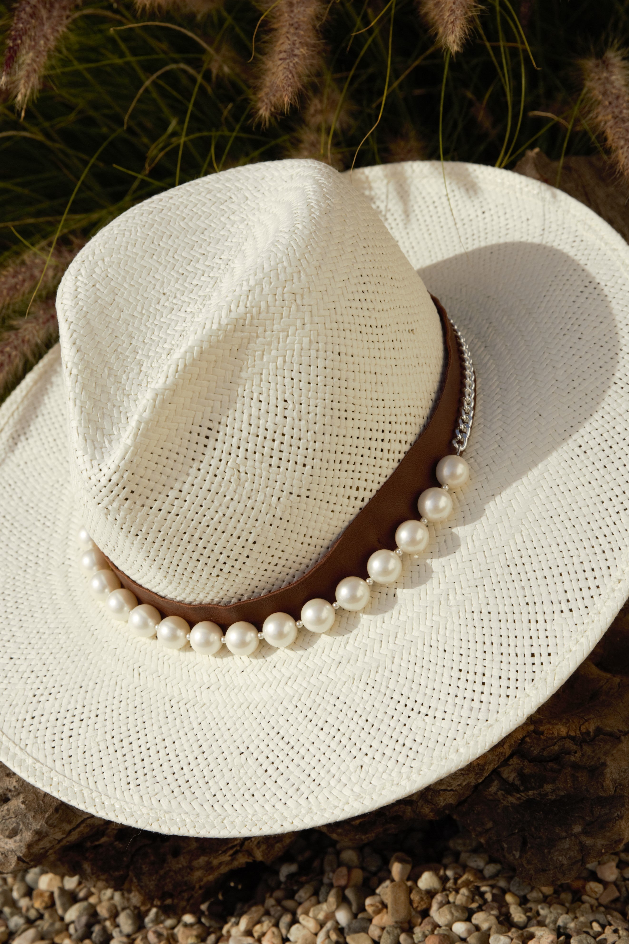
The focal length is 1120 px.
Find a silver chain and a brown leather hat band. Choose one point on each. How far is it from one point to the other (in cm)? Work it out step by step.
Silver chain: at (467, 395), depth ≈ 53.7 cm
Brown leather hat band: at (358, 529), depth ≈ 49.8 cm
Offset in the image plane ≈ 8.2 cm
Depth offset = 53.7 - 49.8 = 3.9 cm
Straight-line distance = √(offset in the image plane² + depth offset²) = √(8.2² + 3.9²) = 9.1 cm
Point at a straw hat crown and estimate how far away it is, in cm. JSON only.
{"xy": [242, 376], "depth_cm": 47.0}
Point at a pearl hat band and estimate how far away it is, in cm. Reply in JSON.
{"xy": [313, 608], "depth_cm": 50.0}
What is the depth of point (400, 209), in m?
0.648
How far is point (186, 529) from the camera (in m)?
0.485
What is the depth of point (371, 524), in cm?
50.1
